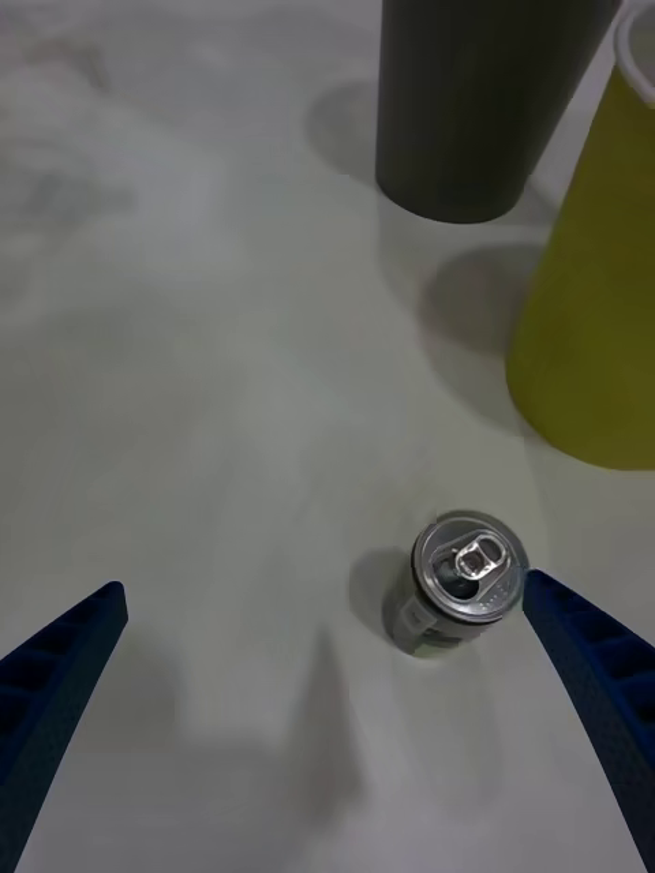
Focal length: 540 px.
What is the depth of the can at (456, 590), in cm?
22.8
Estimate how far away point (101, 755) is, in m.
0.274
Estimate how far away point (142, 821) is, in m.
0.261
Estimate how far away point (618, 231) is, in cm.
25.7
